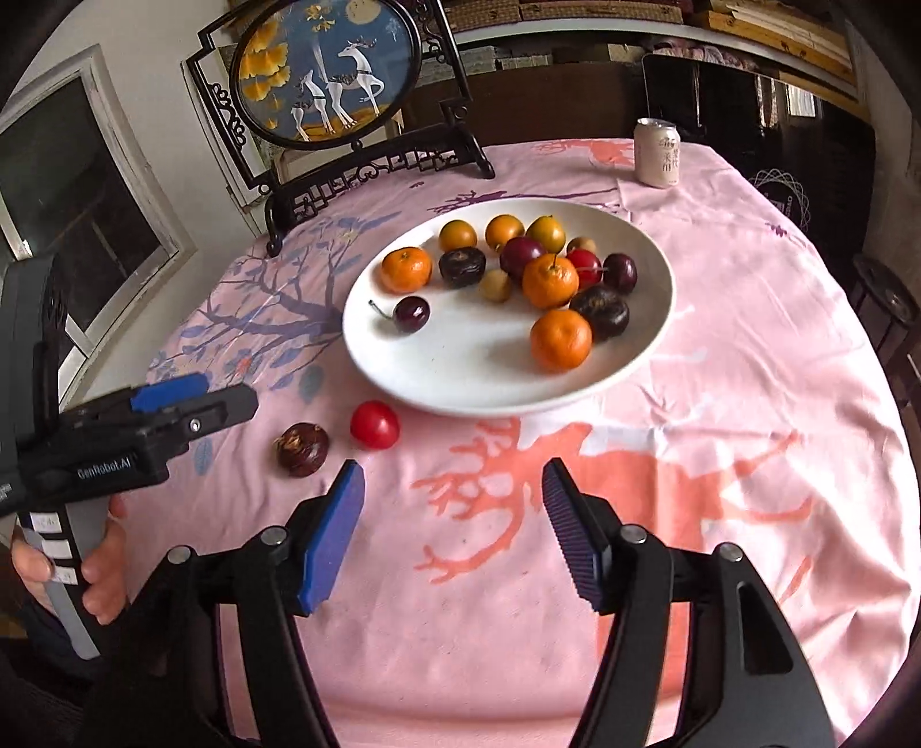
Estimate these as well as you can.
(1) Taking depth into account, what's the distance between the white plate at (471,365) and the tangerine at (561,336)? Use mm. No need to be exact.
Solution: About 67 mm
(2) How far are the pale drink can at (657,141) and the red round fruit at (375,424) from each other? Use mm. No need to be exact.
Solution: About 452 mm
(3) Give me the width of the red round fruit at (375,424), please. Use mm. No need to be exact.
Solution: About 31 mm
(4) Estimate the camera's range to the pale drink can at (657,141). Use mm. No need to be exact.
Solution: About 316 mm
